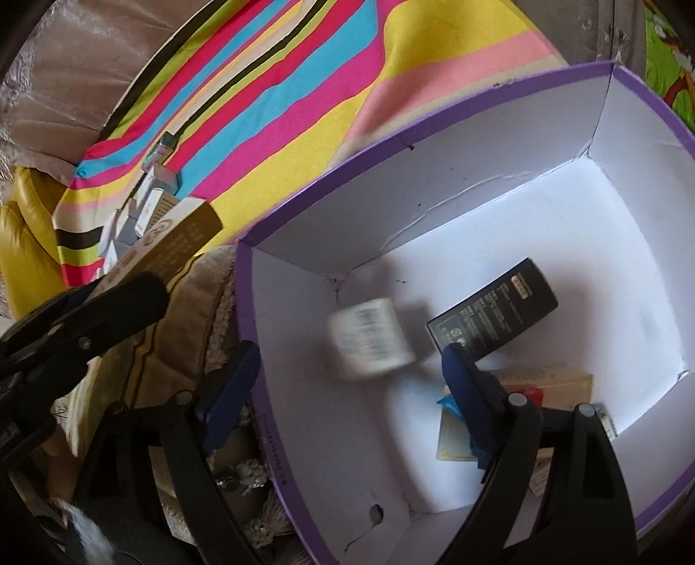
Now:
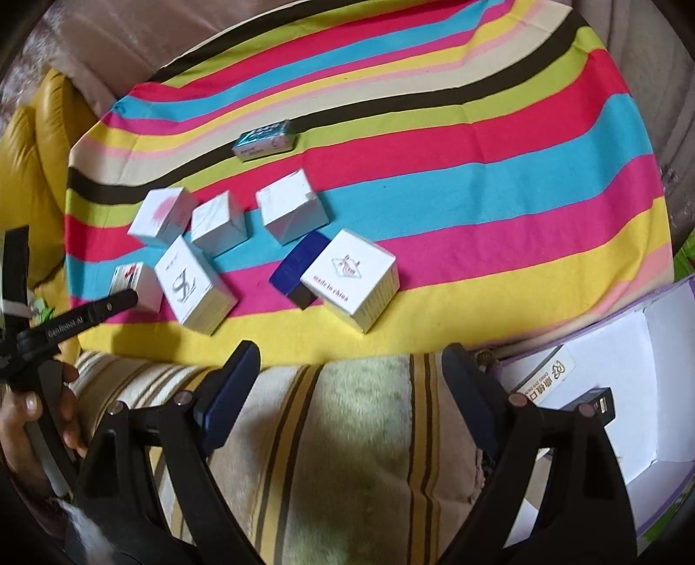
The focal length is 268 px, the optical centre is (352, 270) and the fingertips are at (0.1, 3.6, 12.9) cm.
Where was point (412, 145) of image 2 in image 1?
[237, 102]
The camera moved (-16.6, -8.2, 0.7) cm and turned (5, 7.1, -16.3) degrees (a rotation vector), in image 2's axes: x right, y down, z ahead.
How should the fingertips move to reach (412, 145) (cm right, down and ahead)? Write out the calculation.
Same point in image 1: (237, 102)
Lens distortion: too large to triangulate
Depth ~ 23.4 cm
Right of the camera ~ 5.9 cm
Down from the camera ~ -12.0 cm
From the fingertips = (right, down, depth) - fingertips = (5.9, -12.0, 23.4) - (0.1, 3.6, 12.9) = (5.8, -15.6, 10.5) cm
Between the fingers? no
